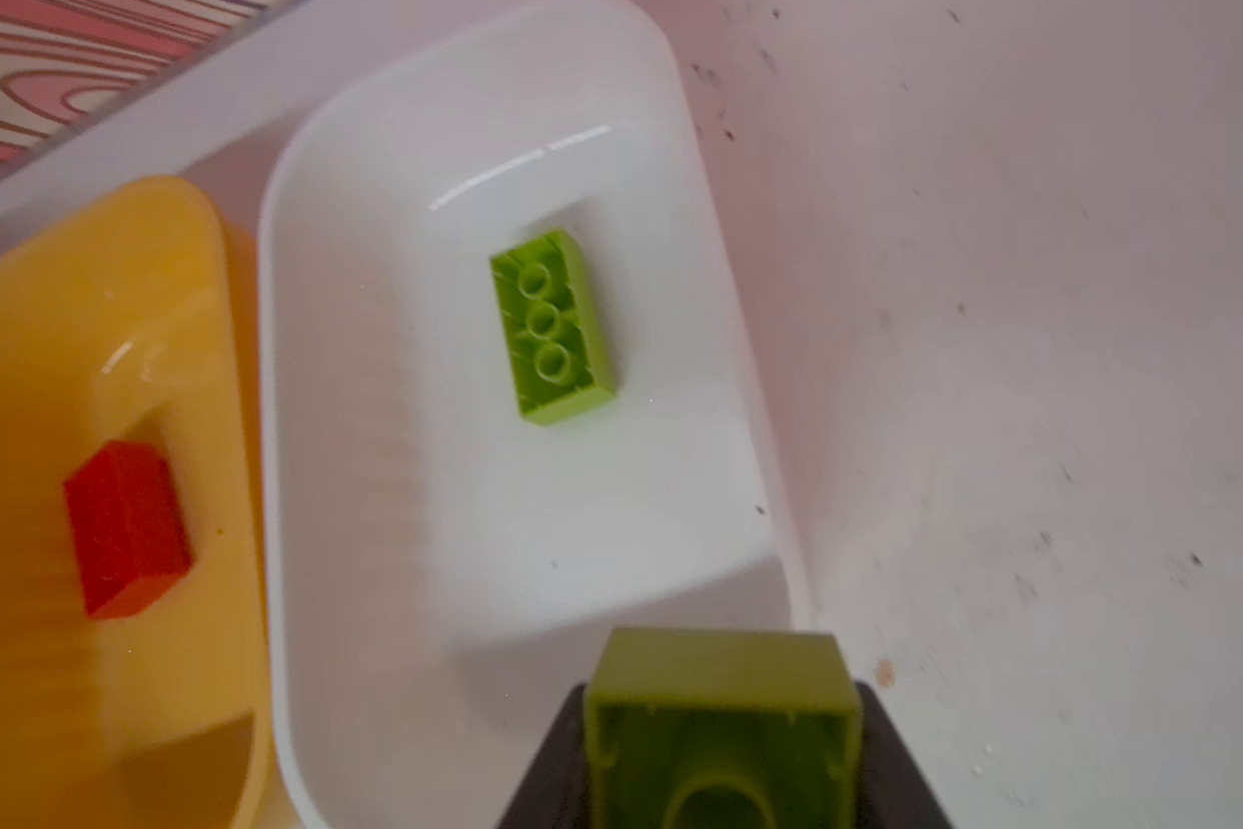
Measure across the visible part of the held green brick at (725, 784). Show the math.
Actual size ~ 2.8 cm
Edge pixels: (590, 784), (855, 784)
Apparent size = 855 - 590 = 265 px
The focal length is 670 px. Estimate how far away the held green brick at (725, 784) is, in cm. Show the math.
Depth = focal length * actual size / apparent size = 670 * 2.8 / 265 = 7.1 cm
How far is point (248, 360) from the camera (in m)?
0.238
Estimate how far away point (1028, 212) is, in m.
0.239
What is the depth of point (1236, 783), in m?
0.187
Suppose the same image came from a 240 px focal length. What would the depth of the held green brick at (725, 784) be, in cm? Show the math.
Depth = focal length * actual size / apparent size = 240 * 2.8 / 265 = 2.5 cm
